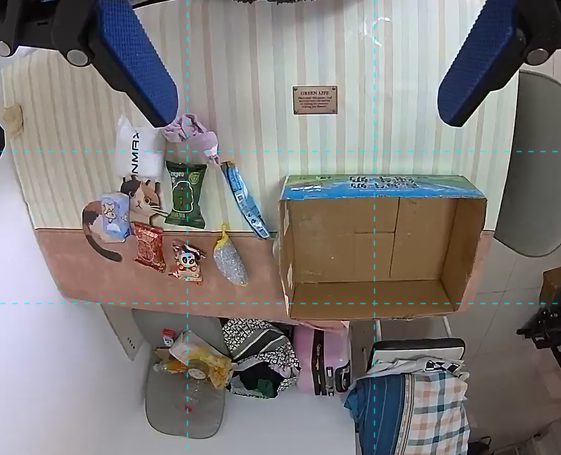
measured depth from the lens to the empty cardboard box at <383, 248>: 23.8 in
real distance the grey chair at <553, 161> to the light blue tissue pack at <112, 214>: 35.2 in
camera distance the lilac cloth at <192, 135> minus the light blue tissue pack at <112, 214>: -4.5 in
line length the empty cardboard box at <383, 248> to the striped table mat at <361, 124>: 9.8 in
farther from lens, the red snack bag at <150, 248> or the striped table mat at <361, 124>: the red snack bag
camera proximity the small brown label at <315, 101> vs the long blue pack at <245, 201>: the small brown label
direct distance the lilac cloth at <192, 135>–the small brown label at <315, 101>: 8.5 in
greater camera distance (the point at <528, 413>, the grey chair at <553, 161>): the point at <528, 413>
